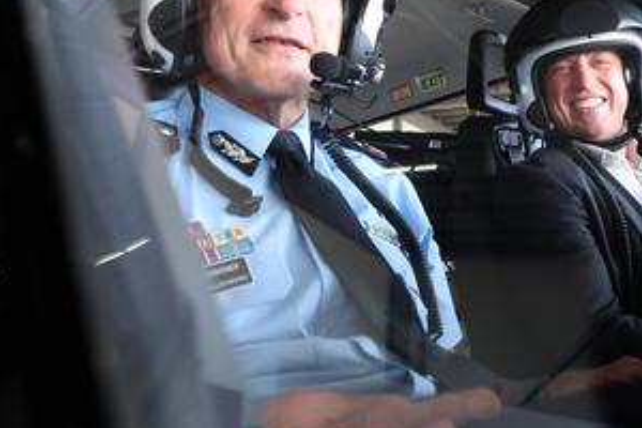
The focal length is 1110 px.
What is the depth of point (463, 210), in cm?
161.1
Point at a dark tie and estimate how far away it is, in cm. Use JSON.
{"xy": [362, 266], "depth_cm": 129.9}
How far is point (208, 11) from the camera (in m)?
1.261
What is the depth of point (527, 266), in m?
1.554
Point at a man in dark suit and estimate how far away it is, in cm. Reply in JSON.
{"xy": [617, 215], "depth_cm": 180.1}
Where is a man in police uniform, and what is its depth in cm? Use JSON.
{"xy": [262, 95], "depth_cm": 131.0}
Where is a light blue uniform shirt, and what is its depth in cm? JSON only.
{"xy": [274, 287], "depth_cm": 113.9}
